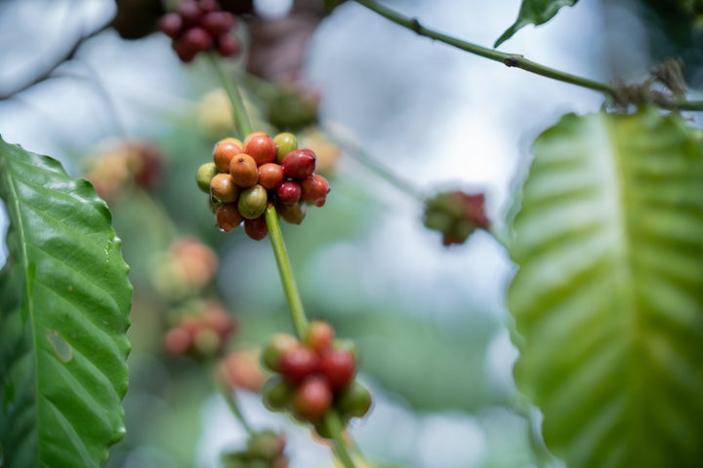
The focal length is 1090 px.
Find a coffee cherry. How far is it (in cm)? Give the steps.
Location: (312, 398)
Endpoints: (304, 418), (320, 377)
Size in the image = sqrt((320 - 304)^2 + (418 - 377)^2) = 44 px
True size ≈ 1.4 cm
Distance from the camera = focal length * true size / size in the image = 1090 * 1.4 / 44 = 34.7 cm
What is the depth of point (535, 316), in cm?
32.5
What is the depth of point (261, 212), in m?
0.356
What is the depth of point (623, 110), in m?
0.372
